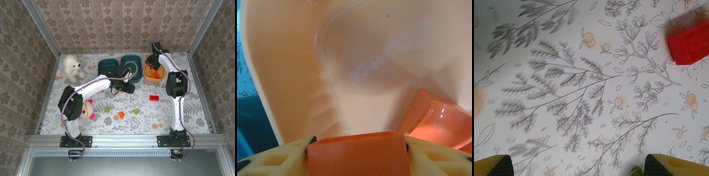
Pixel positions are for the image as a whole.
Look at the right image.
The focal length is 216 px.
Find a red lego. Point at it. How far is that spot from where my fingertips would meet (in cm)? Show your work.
Where the fingertips would meet: at (578, 164), depth: about 9.4 cm
Red lego: at (700, 38), depth: about 21.6 cm
Forward = object depth - fingertip depth = 21.6 - 9.4 = 12.2 cm
Right of the fingertips: about 12.5 cm
Down from the fingertips: about -8.2 cm
Total distance = sqrt(forward^2 + right^2 + down^2) = sqrt(12.2^2 + 12.5^2 + (-8.2)^2) = 19.3 cm
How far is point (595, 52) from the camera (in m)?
0.203
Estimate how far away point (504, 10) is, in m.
0.176
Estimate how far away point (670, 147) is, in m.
0.239
